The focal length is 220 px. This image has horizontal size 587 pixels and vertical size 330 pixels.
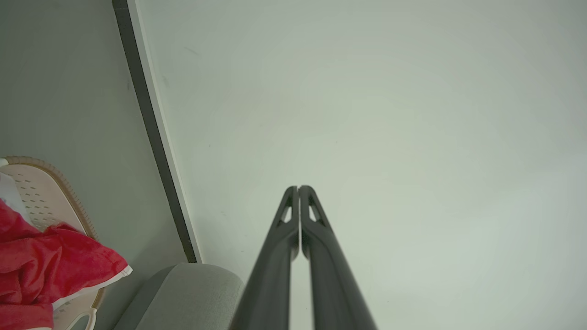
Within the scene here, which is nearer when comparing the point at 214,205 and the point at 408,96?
the point at 408,96

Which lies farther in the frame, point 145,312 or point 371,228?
point 371,228

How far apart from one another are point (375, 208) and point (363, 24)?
0.593 metres

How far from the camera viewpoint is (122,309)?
0.611 metres

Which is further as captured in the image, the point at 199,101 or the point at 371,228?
the point at 371,228

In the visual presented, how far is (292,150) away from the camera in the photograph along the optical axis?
0.734 m

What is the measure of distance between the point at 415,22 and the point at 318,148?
0.423 meters

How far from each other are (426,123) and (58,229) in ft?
2.923

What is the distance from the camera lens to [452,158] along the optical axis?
28.60 inches

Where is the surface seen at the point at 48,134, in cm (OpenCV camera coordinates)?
(-49.1, -8.0, 41.8)

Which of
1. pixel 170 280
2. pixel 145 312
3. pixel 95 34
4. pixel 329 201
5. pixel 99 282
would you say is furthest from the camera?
pixel 329 201

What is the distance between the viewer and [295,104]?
2.183 feet

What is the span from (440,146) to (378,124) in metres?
0.220

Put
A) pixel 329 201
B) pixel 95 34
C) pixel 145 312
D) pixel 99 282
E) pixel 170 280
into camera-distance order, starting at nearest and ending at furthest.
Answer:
1. pixel 99 282
2. pixel 95 34
3. pixel 145 312
4. pixel 170 280
5. pixel 329 201

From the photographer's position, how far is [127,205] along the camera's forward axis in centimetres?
64.0

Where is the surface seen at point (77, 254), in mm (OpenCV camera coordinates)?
(-362, 133, 353)

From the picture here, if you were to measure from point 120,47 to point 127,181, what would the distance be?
1.222ft

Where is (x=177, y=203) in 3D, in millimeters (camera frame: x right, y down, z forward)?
(-444, 109, 839)

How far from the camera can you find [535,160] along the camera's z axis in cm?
71.0

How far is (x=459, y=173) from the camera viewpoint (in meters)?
0.751

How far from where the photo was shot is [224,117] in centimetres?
68.9

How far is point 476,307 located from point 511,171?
797 mm

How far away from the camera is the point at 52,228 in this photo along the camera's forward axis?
33.4 cm
